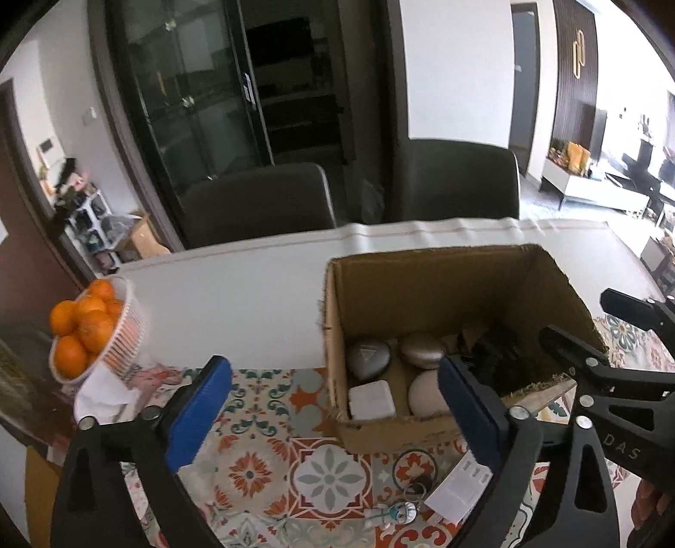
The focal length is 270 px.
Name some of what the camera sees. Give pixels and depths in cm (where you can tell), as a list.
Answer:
- patterned mat [268, 461]: 24.0 cm
- keyring [400, 511]

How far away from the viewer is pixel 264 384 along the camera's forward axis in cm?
31.4

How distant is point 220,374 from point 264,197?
1.696ft

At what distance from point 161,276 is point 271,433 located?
443mm

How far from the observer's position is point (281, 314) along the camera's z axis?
1.303ft

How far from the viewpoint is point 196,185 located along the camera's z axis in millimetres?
563

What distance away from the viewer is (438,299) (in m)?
0.276

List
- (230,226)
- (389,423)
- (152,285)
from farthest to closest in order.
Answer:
(230,226) → (152,285) → (389,423)

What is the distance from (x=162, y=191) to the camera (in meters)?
1.363

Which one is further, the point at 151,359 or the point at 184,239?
the point at 184,239

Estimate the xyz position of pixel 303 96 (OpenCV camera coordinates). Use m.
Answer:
(-0.376, -2.035, 2.510)

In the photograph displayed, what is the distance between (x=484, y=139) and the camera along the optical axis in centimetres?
113.6

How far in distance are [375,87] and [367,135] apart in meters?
0.295

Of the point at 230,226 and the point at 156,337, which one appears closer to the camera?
the point at 156,337

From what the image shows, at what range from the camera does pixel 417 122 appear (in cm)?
109.4

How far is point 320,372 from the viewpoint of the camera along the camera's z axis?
321 millimetres

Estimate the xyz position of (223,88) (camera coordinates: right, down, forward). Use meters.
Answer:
(-0.570, -0.951, 1.008)

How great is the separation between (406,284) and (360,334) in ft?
0.311
